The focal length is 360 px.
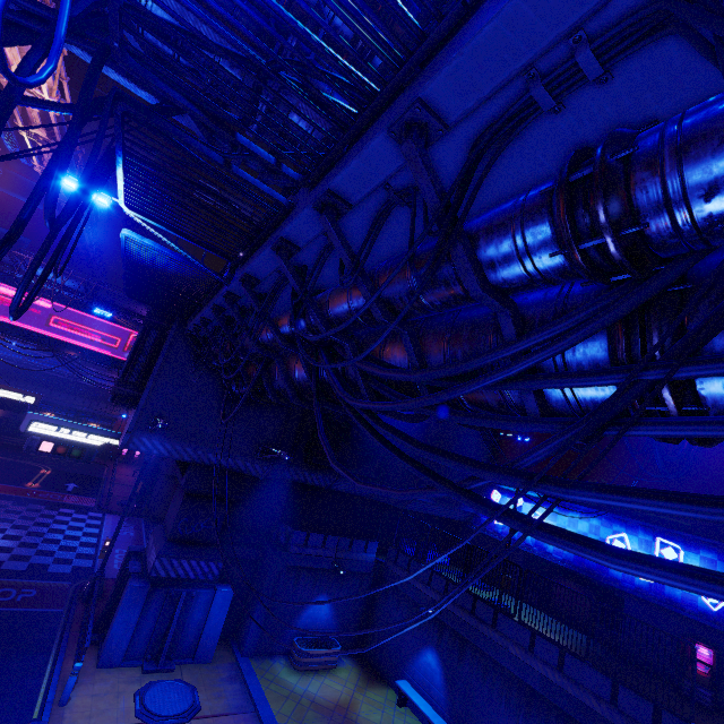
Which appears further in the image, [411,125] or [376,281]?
[376,281]

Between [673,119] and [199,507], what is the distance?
1778cm

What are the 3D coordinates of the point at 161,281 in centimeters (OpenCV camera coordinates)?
(-559, -225, 1009)

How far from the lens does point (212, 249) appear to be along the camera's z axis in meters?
7.20

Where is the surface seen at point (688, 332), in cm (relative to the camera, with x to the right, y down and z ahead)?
(228, -21, 253)

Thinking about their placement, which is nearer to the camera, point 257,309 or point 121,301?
point 257,309

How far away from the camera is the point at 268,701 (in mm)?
13250

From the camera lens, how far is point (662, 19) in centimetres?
202

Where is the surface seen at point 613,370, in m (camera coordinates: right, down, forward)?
(1.94, 0.07, 2.79)

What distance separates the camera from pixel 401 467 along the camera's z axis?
69.0 feet

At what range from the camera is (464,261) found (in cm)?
320

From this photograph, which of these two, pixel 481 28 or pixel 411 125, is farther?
pixel 411 125

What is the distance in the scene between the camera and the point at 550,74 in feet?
7.99

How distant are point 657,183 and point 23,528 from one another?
3174cm

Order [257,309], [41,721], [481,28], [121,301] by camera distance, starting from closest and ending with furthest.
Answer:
[481,28]
[257,309]
[41,721]
[121,301]

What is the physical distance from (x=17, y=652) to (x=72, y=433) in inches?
319

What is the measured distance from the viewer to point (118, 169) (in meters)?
5.35

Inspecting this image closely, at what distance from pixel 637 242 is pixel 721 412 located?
4.77 ft

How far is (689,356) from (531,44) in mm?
2309

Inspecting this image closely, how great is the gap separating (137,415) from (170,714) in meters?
9.70

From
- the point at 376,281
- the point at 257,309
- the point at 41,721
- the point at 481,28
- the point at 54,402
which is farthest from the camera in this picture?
the point at 54,402

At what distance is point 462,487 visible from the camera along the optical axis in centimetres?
356

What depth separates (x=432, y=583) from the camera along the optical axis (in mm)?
16438
